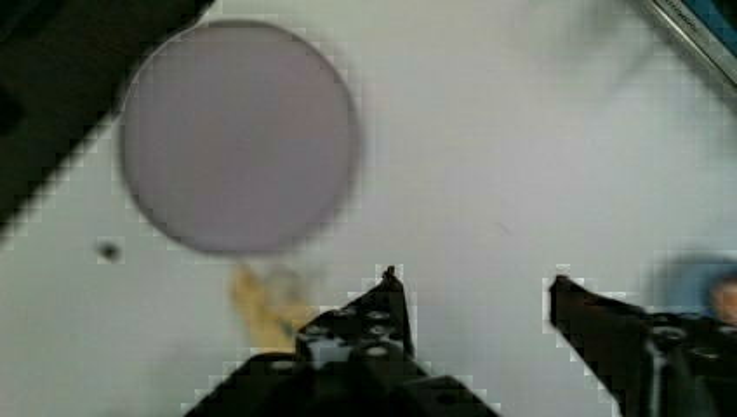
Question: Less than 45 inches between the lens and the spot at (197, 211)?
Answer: Yes.

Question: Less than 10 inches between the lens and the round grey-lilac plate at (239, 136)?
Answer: No.

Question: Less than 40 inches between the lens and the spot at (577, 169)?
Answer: Yes.

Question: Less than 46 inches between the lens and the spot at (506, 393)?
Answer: Yes.

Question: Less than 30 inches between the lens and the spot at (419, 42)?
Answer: Yes.

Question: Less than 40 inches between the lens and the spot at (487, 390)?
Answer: Yes.

